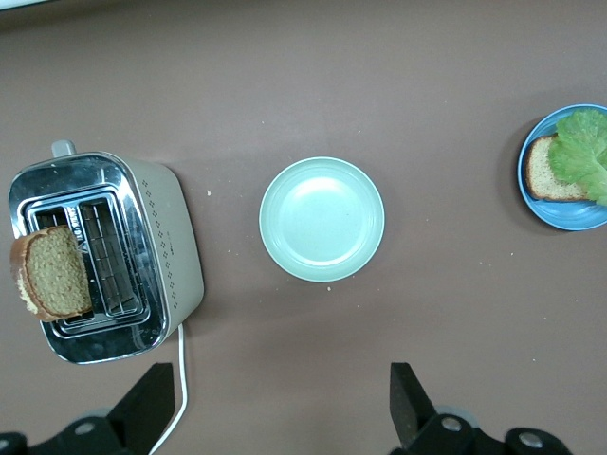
Left or right: which lateral move takes the gripper away from the toaster?
A) right
B) left
A
Is the slice to the left or right of the gripper in the image?
A) right
B) left
B
Would the fingertips move past the toaster with the gripper advancing 5.3 inches?
A) No
B) Yes
A
Which vertical direction in the frame moves the gripper away from the toaster?
A) down
B) up
A
